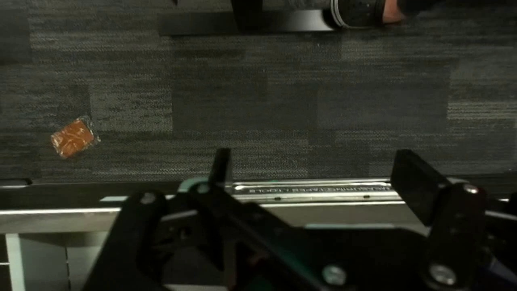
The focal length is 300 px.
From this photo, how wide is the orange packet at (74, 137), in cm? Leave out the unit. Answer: 11.9
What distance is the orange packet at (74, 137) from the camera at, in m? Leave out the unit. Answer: 1.197
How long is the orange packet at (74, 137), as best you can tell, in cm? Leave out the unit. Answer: 17.6
